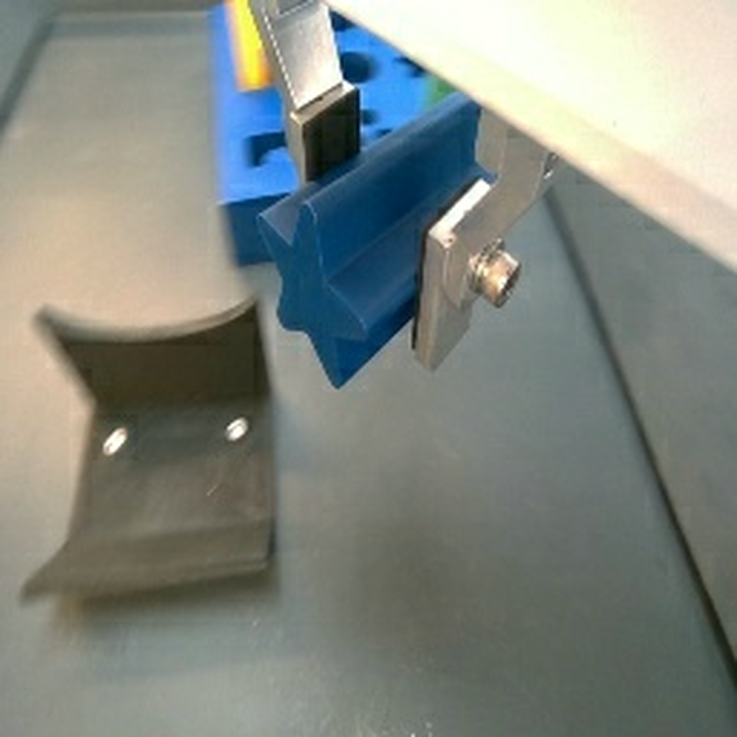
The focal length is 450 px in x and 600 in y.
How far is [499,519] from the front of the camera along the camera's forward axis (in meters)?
0.279

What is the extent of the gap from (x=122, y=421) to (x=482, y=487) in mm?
235

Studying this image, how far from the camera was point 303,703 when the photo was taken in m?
0.233

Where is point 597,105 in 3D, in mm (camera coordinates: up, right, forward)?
(28, 33, 62)

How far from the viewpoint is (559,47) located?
0.209ft

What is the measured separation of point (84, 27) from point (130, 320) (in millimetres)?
353

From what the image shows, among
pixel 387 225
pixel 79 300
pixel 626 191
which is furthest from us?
pixel 79 300

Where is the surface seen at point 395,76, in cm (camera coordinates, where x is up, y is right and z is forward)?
(19.6, 3.2, 40.0)

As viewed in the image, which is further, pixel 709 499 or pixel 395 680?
pixel 709 499

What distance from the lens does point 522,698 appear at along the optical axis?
23.7 cm

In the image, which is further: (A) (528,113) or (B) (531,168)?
(B) (531,168)

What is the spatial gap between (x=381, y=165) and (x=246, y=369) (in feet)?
0.599

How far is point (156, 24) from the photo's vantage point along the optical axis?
521 mm

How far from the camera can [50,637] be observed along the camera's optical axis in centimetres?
24.1

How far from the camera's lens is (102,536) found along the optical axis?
0.258 meters

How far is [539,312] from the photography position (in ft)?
1.157

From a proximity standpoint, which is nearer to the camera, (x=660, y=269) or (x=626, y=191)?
(x=626, y=191)

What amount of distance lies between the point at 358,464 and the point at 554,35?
0.802ft

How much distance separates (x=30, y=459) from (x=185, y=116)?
286 mm

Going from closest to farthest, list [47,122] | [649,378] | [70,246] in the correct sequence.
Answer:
[649,378] < [70,246] < [47,122]

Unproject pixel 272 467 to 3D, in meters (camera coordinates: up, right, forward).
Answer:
(-0.047, -0.055, 0.281)

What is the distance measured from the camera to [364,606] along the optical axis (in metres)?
0.255

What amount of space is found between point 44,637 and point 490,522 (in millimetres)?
258
